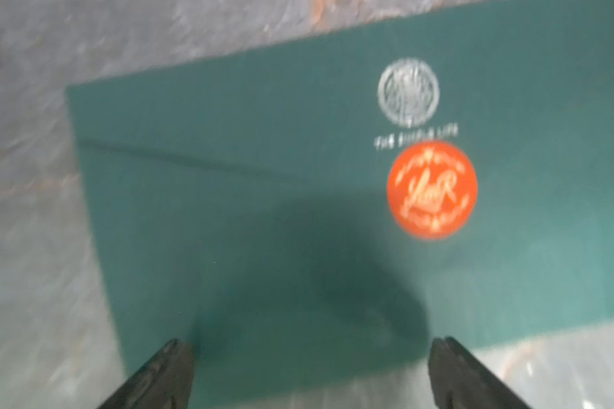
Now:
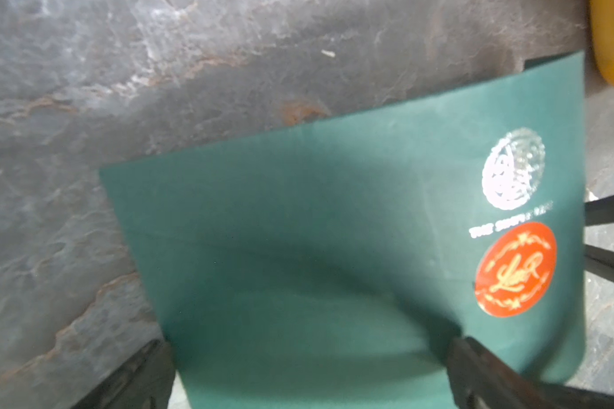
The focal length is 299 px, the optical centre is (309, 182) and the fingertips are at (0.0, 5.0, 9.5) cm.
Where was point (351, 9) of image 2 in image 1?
out of view
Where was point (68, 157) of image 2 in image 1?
[114, 12]
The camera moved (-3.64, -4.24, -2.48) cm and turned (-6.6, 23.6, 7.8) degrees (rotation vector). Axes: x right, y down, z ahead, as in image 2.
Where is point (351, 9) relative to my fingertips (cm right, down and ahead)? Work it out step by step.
Match in image 1: out of view, so can't triangulate
Estimated depth ≈ 11.3 cm
Right of the camera ≈ 1.6 cm
Down from the camera ≈ -6.2 cm
Offset = (right, down, depth) - fingertips = (1.6, -6.2, 11.3) - (0.0, 5.0, 9.5) = (1.6, -11.2, 1.8) cm
Would closing now pinch that exact spot? no
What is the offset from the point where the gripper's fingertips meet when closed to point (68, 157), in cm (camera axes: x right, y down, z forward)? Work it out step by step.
Match in image 1: (114, 12)
Lens distortion: small
Corrected for the turn = (114, 12) rotated by (6.6, -23.6, -7.8) degrees = (-241, -99)
Shift in x = -241 - 68 = -309 px
Pixels from centre = -241 - 309 = -550 px
Depth = (focal length × move right - pixels from centre × move ahead) / shift = (299 × (-3.64) - (-550) × (-2.48)) / (-309) = (-1088.36 - 1364) / (-309) = -2452.36 / (-309) = 7.9 cm
Right of the camera = (x - centre x) × depth / focal length = (68 - 309) × 7.9 / 299 = -6.4 cm
Down from the camera = (y - centre y) × depth / focal length = (157 - 182) × 7.9 / 299 = -0.7 cm
Offset = (right, down, depth) - fingertips = (-6.4, -0.7, 7.9) - (0.0, 5.0, 9.5) = (-6.4, -5.7, -1.6) cm
Would closing now pinch that exact spot? no
